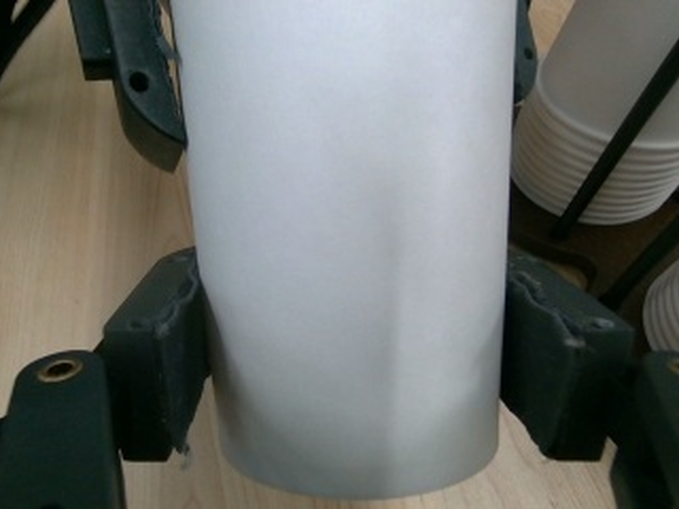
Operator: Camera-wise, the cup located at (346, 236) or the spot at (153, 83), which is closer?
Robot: the cup located at (346, 236)
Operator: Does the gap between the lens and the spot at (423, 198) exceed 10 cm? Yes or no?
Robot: no
